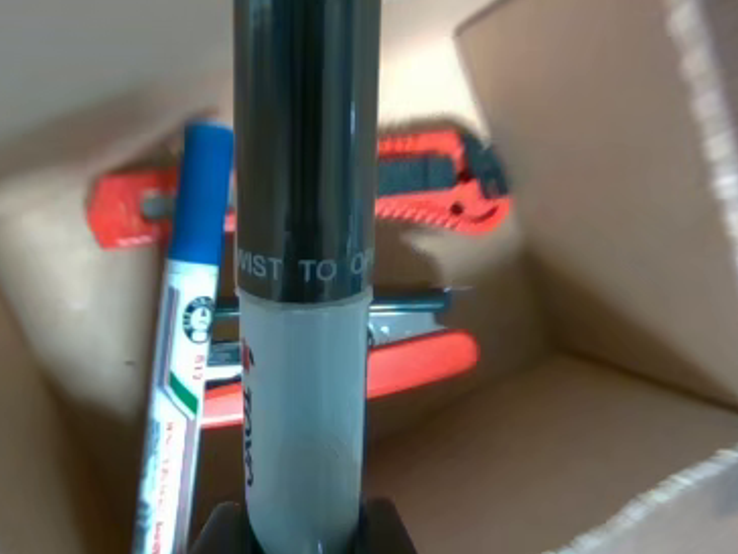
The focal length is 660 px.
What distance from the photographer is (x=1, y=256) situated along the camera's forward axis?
0.20 metres

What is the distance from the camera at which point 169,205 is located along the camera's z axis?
0.21 m

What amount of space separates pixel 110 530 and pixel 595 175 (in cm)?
19.2

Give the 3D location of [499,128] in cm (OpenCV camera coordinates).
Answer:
(4.5, -5.2, 24.4)

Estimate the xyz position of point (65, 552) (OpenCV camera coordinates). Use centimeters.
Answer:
(-8.1, 7.4, 16.4)

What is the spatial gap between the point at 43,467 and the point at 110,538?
0.04 metres

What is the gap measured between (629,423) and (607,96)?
0.313 ft

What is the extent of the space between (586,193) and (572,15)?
0.177 feet

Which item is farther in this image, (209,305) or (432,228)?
(432,228)

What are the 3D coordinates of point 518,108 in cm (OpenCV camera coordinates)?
(4.8, -5.6, 22.8)

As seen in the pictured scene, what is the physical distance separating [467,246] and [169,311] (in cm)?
12.3

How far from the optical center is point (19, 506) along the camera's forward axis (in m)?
0.15

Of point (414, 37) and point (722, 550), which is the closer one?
point (414, 37)

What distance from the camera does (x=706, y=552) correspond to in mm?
309

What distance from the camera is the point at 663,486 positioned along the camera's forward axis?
6.84 inches

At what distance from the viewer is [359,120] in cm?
6.6

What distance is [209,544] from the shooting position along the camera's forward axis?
7.5cm

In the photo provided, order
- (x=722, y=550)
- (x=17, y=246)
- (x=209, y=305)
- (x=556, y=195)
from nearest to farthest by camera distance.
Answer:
(x=209, y=305)
(x=17, y=246)
(x=556, y=195)
(x=722, y=550)

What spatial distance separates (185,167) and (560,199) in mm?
124

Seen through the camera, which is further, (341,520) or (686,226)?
(686,226)

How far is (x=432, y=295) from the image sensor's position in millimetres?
217

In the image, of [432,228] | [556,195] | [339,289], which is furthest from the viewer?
[432,228]

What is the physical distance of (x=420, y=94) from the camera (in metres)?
0.24
